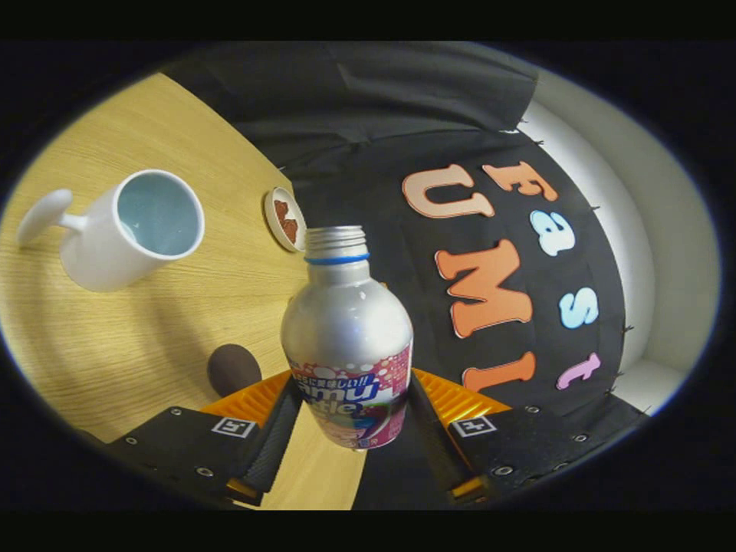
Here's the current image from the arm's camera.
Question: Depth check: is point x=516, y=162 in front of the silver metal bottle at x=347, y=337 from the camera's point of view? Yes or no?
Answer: No

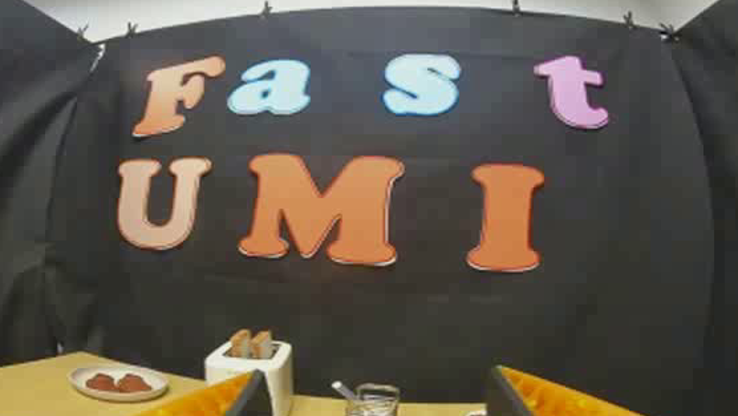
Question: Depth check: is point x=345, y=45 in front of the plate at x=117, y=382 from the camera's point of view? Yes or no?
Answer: No

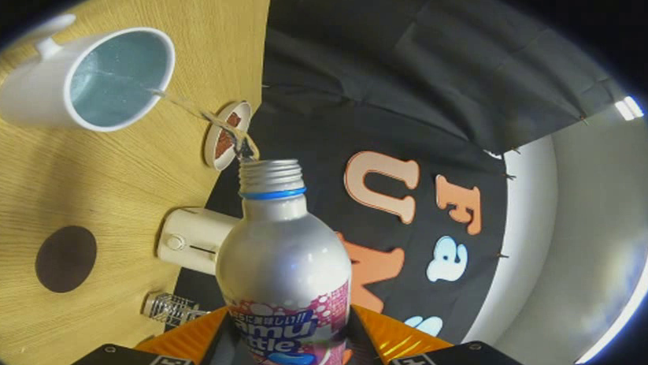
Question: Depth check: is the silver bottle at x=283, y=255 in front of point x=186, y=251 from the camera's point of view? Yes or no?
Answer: Yes

